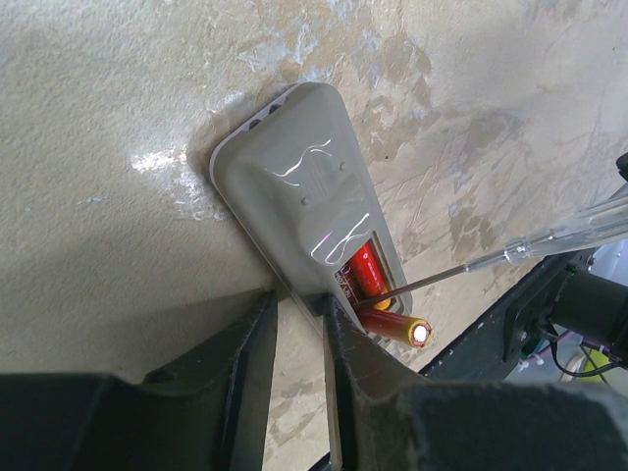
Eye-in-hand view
Say how far the remote control at <294, 191> is from the batteries at <367, 272>. A rough figure will do. Answer in a sentence. My estimate is 57 millimeters.
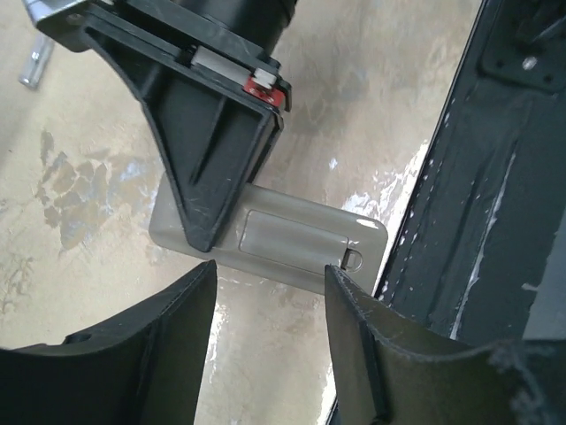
Say how far the remote control at <292, 243> is from the point at <96, 174>. A rough figure will do. Answer in a sentence. My estimate is 227 millimeters.
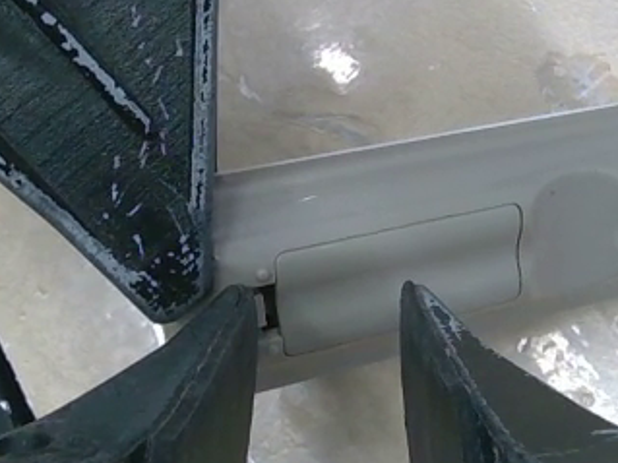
Say how far the point at <233, 95> is from the point at <303, 76>. A rough figure will do. Answer in a sentence. My estimate is 23 millimeters.
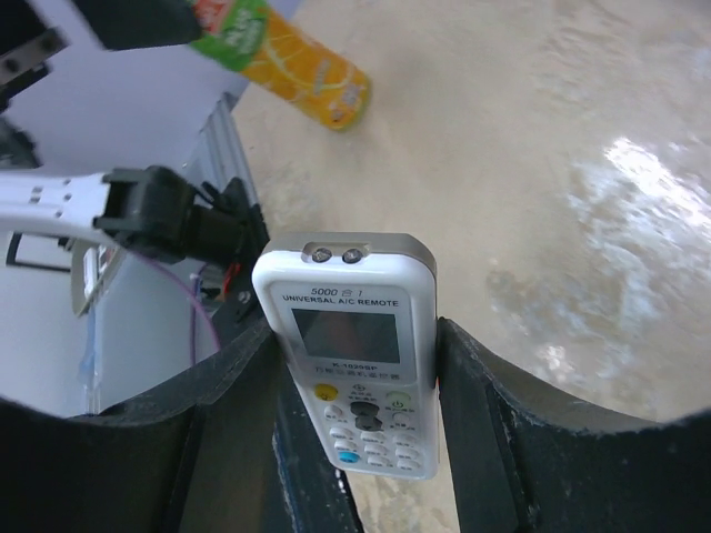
Say how far the green label at <232, 30> is from the remote at <350, 333>. A rough figure will do. Answer in a sentence. My estimate is 306 millimeters.
